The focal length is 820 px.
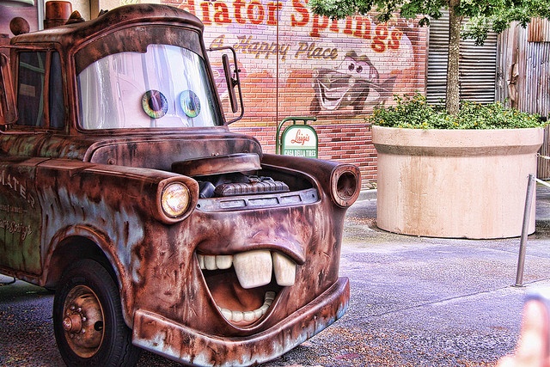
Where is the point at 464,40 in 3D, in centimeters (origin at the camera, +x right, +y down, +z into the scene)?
(328, -247, 1414)

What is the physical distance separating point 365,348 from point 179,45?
8.05 feet

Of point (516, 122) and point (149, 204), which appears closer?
point (149, 204)

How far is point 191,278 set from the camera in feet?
14.6

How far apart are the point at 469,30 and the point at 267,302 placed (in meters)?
8.91

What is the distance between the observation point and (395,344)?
216 inches

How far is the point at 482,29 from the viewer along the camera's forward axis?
1246 centimetres

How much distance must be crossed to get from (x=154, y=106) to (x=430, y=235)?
16.4 feet

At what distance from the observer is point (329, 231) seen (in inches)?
203

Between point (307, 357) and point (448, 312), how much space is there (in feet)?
5.09

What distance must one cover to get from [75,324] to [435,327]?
103 inches

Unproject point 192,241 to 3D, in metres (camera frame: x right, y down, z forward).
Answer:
(-0.44, 0.32, 4.43)

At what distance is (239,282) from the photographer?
4613 millimetres

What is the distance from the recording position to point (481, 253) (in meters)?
8.66

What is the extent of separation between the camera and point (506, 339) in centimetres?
563

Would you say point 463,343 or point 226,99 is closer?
point 463,343

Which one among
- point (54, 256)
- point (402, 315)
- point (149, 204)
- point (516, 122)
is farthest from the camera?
point (516, 122)

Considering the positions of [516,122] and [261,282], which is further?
[516,122]

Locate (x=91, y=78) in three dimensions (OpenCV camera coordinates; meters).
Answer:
(-1.21, -0.69, 5.37)

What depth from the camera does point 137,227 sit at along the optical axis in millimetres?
4328

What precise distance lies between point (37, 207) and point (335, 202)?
6.13 feet

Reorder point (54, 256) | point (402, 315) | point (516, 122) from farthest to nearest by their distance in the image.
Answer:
point (516, 122) → point (402, 315) → point (54, 256)

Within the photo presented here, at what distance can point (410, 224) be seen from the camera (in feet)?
31.8
